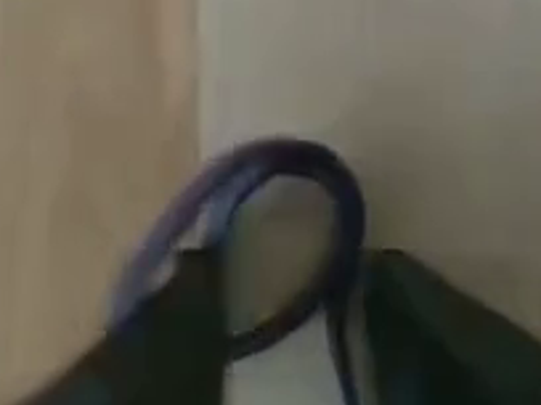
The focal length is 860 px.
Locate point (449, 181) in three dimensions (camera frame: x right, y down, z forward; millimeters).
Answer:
(21, -3, 105)

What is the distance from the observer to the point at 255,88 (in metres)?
0.104

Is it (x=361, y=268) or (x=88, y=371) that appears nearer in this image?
(x=88, y=371)

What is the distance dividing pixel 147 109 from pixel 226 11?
16mm

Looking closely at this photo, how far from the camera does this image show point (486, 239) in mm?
107

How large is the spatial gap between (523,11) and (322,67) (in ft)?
0.079

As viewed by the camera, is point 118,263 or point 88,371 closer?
point 88,371

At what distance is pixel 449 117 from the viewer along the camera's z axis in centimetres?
10.3

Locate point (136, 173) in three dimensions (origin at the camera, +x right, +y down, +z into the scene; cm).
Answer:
(-1.7, -0.4, 10.7)

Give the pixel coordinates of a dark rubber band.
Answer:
[266, 226]

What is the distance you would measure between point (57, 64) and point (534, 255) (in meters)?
0.063

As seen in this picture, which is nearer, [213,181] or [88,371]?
[88,371]

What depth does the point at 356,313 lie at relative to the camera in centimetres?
11.0

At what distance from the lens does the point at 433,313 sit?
8.9 cm

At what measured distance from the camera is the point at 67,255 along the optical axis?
11.0 cm

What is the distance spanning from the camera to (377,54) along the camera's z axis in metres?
0.102

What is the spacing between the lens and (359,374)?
0.112m

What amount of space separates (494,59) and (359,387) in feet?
0.146
